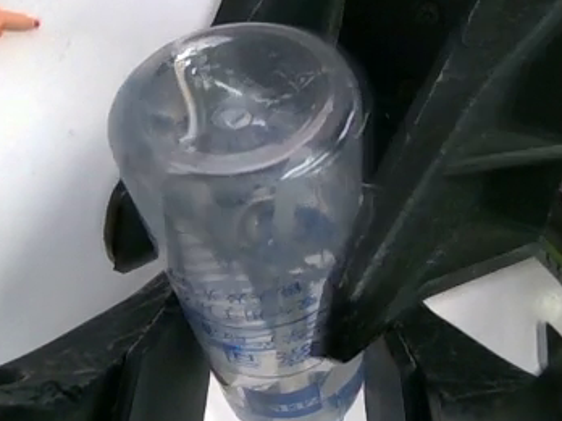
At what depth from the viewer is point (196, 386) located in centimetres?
12.7

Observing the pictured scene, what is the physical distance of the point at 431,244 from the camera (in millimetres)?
100

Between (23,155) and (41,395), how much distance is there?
0.390m

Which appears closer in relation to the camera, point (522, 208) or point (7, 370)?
point (7, 370)

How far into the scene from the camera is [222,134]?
77mm

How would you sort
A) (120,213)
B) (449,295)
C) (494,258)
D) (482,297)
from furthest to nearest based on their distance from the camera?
1. (482,297)
2. (449,295)
3. (494,258)
4. (120,213)

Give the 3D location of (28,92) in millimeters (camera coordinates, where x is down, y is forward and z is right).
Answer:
(-82, 446, -175)

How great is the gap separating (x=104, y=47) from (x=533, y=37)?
461 millimetres

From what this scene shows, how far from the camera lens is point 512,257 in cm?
13.3

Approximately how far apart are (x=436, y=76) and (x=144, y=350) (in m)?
0.061

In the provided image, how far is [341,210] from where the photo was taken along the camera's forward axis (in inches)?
3.34

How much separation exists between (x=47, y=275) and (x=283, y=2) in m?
0.328

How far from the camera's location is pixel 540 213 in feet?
0.452

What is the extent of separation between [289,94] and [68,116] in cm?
41.4

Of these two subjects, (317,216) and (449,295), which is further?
(449,295)

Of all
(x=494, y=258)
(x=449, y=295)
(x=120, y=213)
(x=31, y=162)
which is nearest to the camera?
(x=120, y=213)

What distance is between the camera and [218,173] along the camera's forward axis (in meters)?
0.073

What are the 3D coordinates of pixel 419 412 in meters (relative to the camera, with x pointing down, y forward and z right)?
(0.021, 0.067, 0.015)

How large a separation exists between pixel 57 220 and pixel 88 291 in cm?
5.1

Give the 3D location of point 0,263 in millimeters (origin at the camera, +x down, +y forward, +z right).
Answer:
(32, 385, -166)

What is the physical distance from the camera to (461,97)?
97 millimetres

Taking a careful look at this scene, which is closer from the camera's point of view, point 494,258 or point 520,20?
point 520,20

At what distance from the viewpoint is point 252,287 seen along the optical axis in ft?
0.281
